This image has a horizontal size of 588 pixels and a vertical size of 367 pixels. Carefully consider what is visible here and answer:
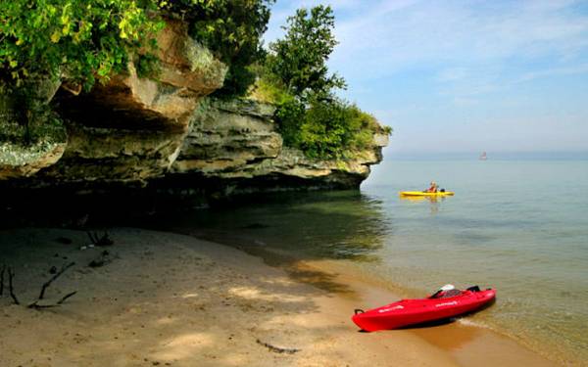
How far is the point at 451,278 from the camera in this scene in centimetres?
1478

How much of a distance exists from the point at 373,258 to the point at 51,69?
13.3m

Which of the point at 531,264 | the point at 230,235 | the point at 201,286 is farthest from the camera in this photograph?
the point at 230,235

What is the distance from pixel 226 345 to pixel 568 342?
26.1ft

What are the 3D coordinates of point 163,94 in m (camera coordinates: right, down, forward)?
(-4.70, -3.20, 14.78)

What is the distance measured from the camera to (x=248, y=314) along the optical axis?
32.5 feet

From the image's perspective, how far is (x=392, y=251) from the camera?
742 inches

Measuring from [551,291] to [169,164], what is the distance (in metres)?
16.7

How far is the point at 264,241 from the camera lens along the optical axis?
816 inches

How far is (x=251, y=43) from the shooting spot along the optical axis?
21.5 meters

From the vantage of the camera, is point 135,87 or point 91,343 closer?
point 91,343

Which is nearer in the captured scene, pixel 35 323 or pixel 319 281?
pixel 35 323

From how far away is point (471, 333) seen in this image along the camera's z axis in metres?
10.2

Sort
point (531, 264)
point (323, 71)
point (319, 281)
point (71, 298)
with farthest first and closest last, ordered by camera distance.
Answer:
point (323, 71), point (531, 264), point (319, 281), point (71, 298)

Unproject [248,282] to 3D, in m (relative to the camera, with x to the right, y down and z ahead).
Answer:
(-1.42, 3.09, 12.83)

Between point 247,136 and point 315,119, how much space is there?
602 inches

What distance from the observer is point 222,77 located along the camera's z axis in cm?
1753

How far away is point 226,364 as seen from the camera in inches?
278

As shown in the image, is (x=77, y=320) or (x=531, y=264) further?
(x=531, y=264)

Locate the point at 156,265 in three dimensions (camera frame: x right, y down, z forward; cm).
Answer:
(-454, 271, 1356)

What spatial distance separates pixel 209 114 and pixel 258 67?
745 inches

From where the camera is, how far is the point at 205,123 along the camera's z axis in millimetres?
25125

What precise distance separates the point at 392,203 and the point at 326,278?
2583 cm
